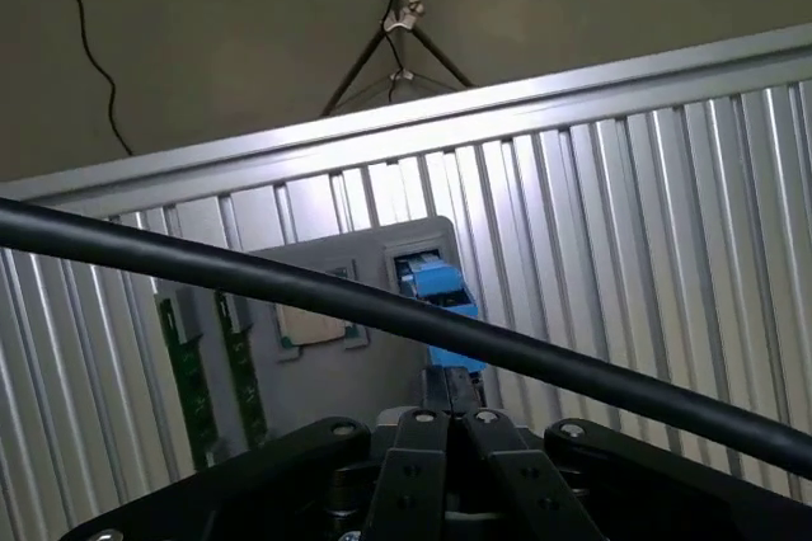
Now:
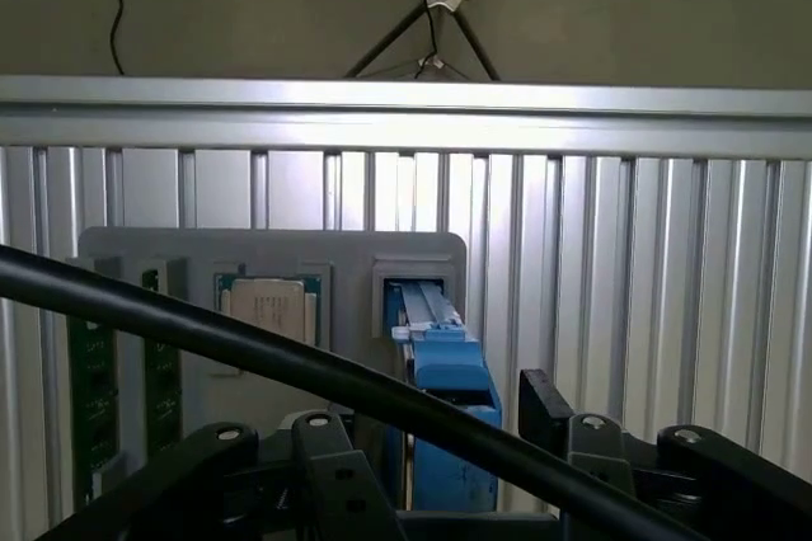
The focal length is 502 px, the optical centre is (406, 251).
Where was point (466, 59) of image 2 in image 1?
[432, 66]
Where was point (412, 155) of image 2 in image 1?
[396, 162]
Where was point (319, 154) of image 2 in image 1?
[325, 176]
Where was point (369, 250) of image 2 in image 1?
[378, 241]
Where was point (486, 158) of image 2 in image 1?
[453, 152]
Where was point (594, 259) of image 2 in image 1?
[554, 212]
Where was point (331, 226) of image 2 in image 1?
[345, 230]
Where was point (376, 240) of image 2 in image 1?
[382, 232]
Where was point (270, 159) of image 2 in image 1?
[288, 188]
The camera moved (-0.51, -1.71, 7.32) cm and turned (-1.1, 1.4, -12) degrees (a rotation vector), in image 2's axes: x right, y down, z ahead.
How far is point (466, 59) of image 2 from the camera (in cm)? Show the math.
Match in image 1: (432, 66)
Lens distortion: small
Corrected for the turn = (432, 66) rotated by (1.1, -1.4, 12) degrees = (459, 64)
Parallax in x = 459 - 466 = -7 px, too small to triangulate
Depth by eye ≈ 96.7 cm
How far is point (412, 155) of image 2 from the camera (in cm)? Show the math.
Match in image 1: (396, 162)
Lens distortion: small
Corrected for the turn = (396, 162) rotated by (1.1, -1.4, 12) degrees = (404, 151)
Parallax in x = 404 - 412 = -8 px, too small to triangulate
Depth by eye ≈ 27.2 cm
